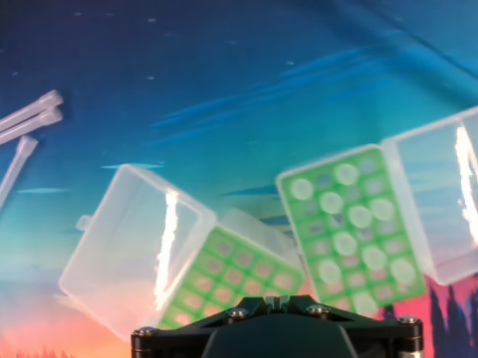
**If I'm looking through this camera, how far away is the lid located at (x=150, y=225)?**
Around 48.7 centimetres.

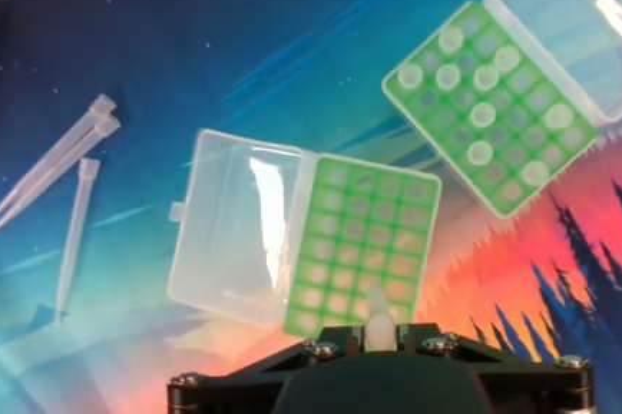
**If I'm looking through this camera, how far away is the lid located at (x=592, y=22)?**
Around 55.8 centimetres.

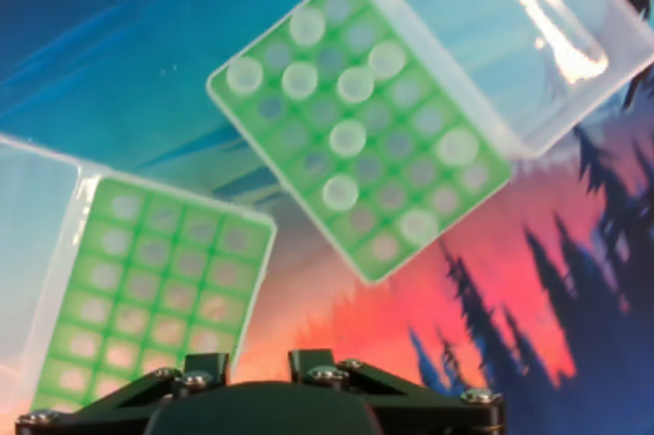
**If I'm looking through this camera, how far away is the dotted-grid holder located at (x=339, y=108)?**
Around 33.7 centimetres.

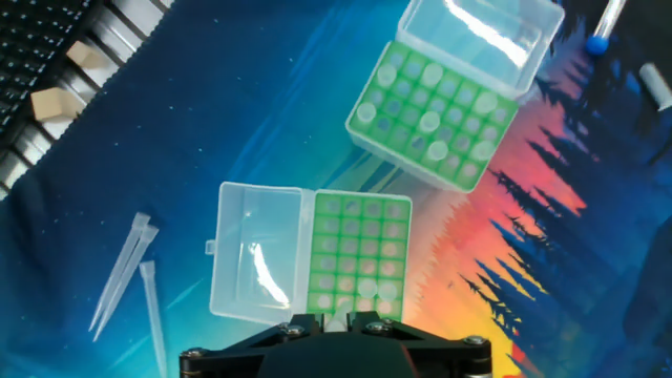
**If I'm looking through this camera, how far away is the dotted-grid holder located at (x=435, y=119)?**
Around 39.7 centimetres.

